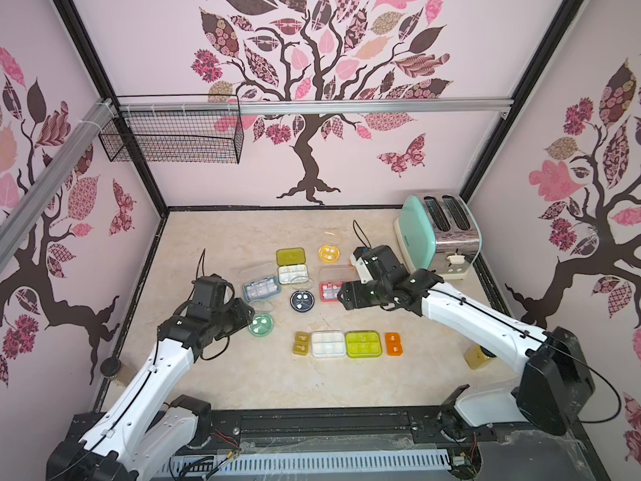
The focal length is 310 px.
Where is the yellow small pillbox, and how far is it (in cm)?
(301, 345), 86.3 cm
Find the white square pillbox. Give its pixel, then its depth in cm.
(325, 344), 87.5 cm
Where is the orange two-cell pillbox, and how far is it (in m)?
(393, 339), 0.886 m
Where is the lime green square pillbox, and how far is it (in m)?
(360, 344), 0.878 m
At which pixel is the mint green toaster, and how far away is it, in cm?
(434, 233), 91.2 cm
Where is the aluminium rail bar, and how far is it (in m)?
(109, 106), 0.874 m
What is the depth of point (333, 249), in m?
1.093
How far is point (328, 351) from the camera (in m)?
0.869
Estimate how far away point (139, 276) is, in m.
1.089
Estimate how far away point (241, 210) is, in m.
1.224
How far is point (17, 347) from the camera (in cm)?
62.7
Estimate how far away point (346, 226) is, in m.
1.176
